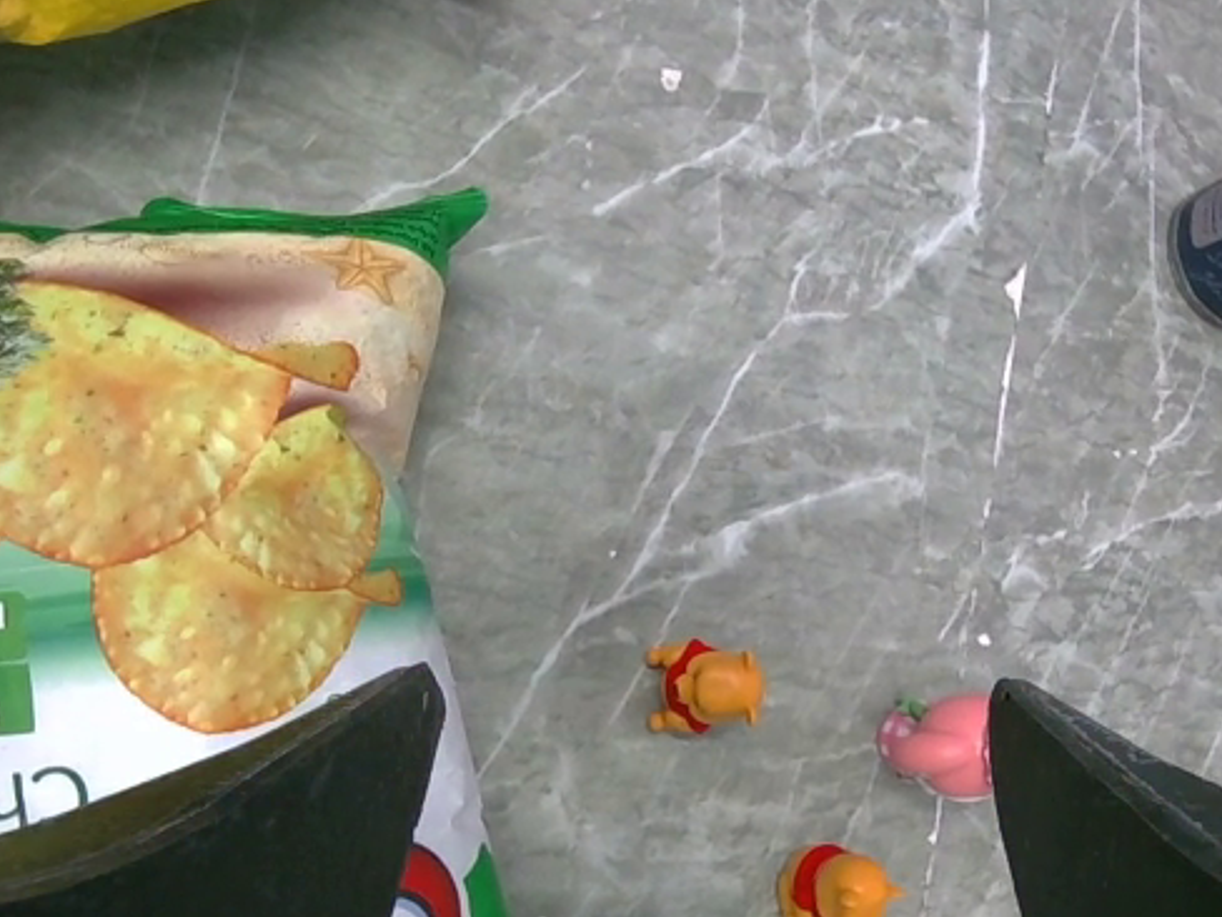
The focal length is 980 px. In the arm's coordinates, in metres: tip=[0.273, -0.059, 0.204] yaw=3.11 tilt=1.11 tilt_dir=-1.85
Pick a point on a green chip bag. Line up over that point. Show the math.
Green chip bag: pixel (214, 369)
Where the gripper would land: (465, 720)
Offset right in the image: about -0.077 m
Offset up in the image: about 0.074 m
Image right, in the arm's axes = (cos(yaw), sin(yaw)) = (cos(3.11), sin(3.11)) = (-1.000, 0.032)
Image up, in the arm's axes = (-sin(yaw), cos(yaw)) = (-0.032, -1.000)
Move = offset right * image right + offset up * image up = -0.077 * (-1.000, 0.032) + 0.074 * (-0.032, -1.000) = (0.075, -0.076) m
Goal = tip + move = (0.273, -0.059) + (0.075, -0.076) = (0.348, -0.135) m
Length of the move = sqrt(0.075^2 + (-0.076)^2) = 0.107 m
Lined up before moving (within 0.02 m)? 0.107 >= 0.02, so no
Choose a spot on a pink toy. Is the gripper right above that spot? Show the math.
Pink toy: pixel (932, 745)
Where the gripper would land: (465, 720)
Offset right in the image: about 0.153 m
Offset up in the image: about -0.006 m
Image right, in the arm's axes = (cos(yaw), sin(yaw)) = (cos(3.11), sin(3.11)) = (-1.000, 0.032)
Image up, in the arm's axes = (-sin(yaw), cos(yaw)) = (-0.032, -1.000)
Move = offset right * image right + offset up * image up = 0.153 * (-1.000, 0.032) + (-0.006) * (-0.032, -1.000) = (-0.153, 0.011) m
Goal = tip + move = (0.273, -0.059) + (-0.153, 0.011) = (0.120, -0.048) m
Length of the move = sqrt((-0.153)^2 + 0.011^2) = 0.153 m
Lined up (within 0.02 m)? 0.153 >= 0.02, so no
